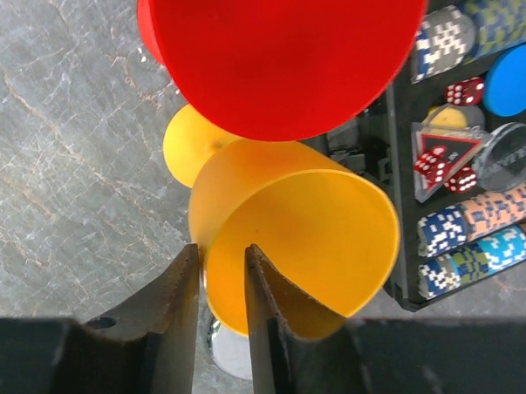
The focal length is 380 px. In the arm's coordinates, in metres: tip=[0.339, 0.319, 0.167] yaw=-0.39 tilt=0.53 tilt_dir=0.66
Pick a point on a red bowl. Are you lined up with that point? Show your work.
Red bowl: at (280, 64)
Going straight down, the gripper lands at: (166, 148)
Offset right in the image ≈ 0.026 m
Offset up in the image ≈ 0.068 m
Image right, in the arm's axes = (cos(yaw), sin(yaw)) = (cos(-0.39), sin(-0.39)) = (0.925, -0.380)
Image up, in the arm's axes = (-sin(yaw), cos(yaw)) = (0.380, 0.925)
Move = offset right · image right + offset up · image up = 0.026 · (0.925, -0.380) + 0.068 · (0.380, 0.925) = (0.050, 0.053) m
Goal = tip + move = (0.339, 0.319) + (0.050, 0.053) = (0.389, 0.372) m
Distance to move = √(0.050² + 0.053²) = 0.073 m
Lined up (within 0.02 m)? 0.073 ≥ 0.02, so no
